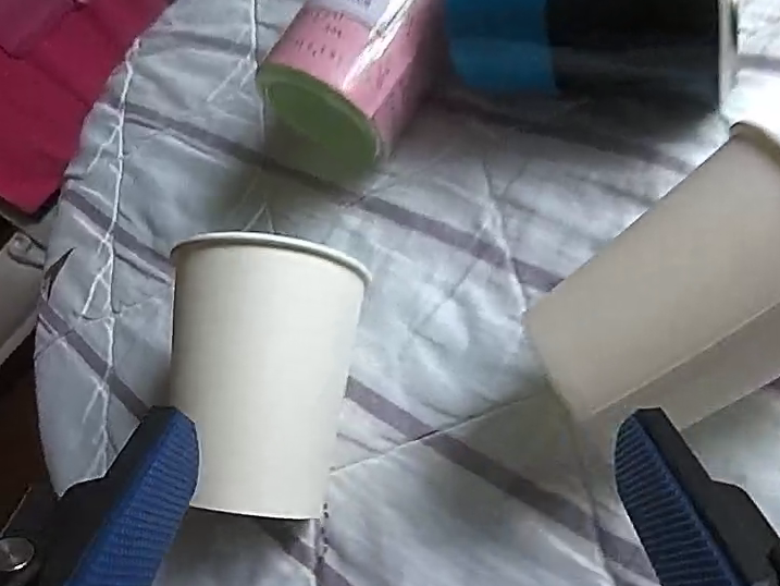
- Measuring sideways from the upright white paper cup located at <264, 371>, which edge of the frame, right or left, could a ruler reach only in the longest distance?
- Right.
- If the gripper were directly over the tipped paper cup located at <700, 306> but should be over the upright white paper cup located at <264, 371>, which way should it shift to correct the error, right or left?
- Left.
